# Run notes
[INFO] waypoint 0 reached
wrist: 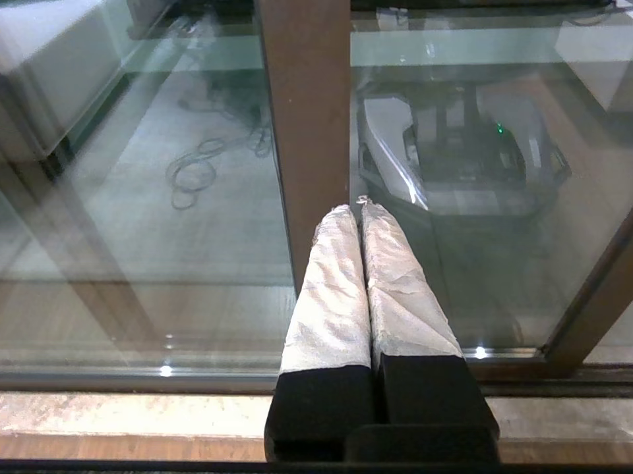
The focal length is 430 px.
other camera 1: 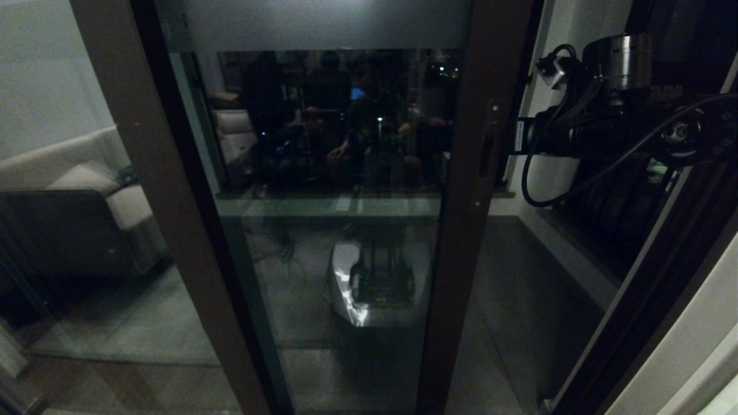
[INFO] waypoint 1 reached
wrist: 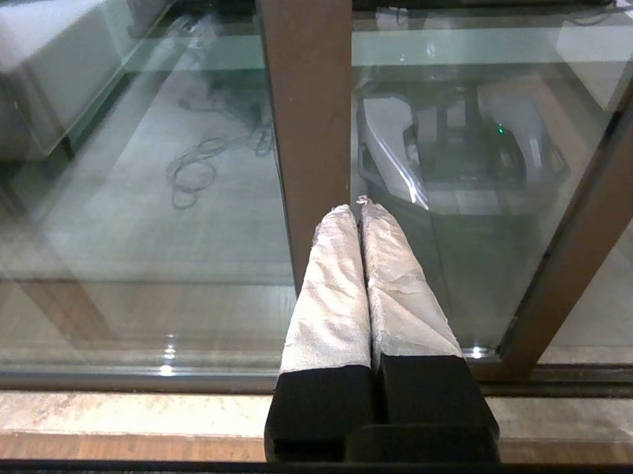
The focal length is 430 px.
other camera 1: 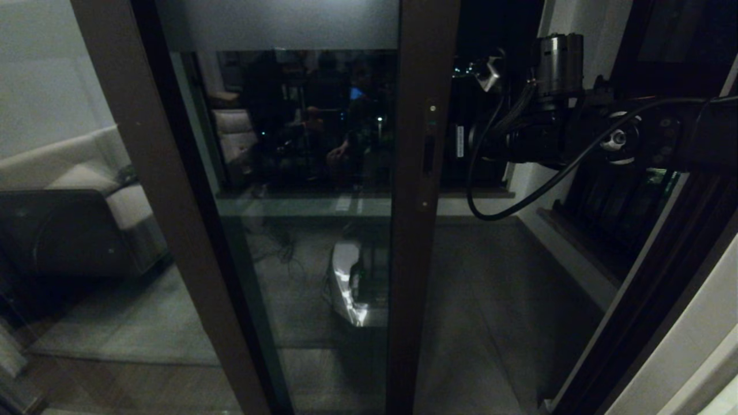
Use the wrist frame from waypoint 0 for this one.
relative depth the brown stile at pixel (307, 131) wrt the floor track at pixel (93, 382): -494 mm
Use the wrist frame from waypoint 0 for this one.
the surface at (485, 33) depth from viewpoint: 430 mm
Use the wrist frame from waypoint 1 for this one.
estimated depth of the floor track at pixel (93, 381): 951 mm
